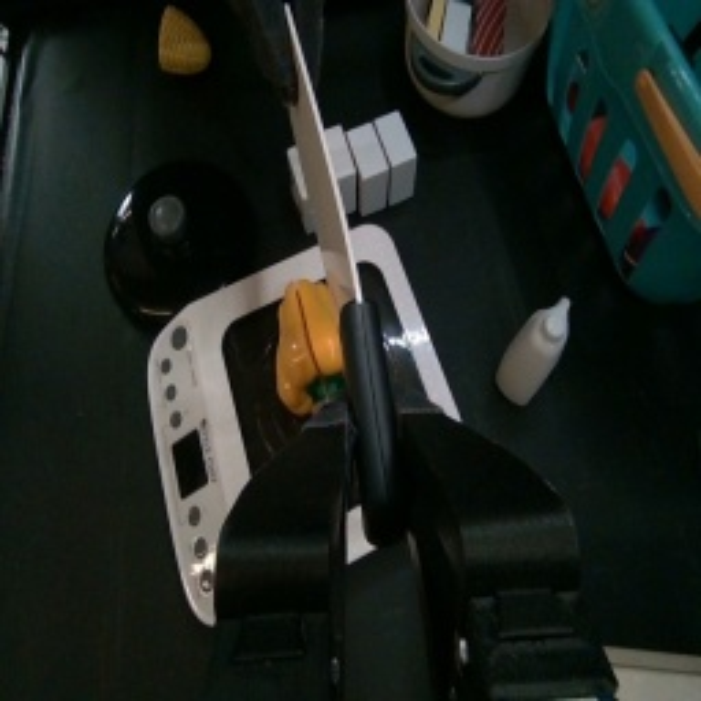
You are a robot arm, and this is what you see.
1. Estimate the true distance between the small white bottle at pixel (x=538, y=354) and the black bowl at pixel (x=165, y=234). Report lengths in cm.
28.1 centimeters
2. Tell me if pixel (x=349, y=124) is nearer to the camera than 50 centimeters. (yes/no)
yes
3. Measure how far pixel (x=135, y=570) and the squash at pixel (x=310, y=338) are from each other. Report lengths in cm.
16.9 centimeters
4. Judging from the image, how far is pixel (x=182, y=507) from pixel (x=639, y=603)? Report lengths in cm.
30.0 centimeters
5. So which is further, the small white bottle at pixel (x=538, y=354) or the black bowl at pixel (x=165, y=234)?
the black bowl
6. Quick one: depth of pixel (x=165, y=242)? Report lengths in cm.
33.9 centimeters
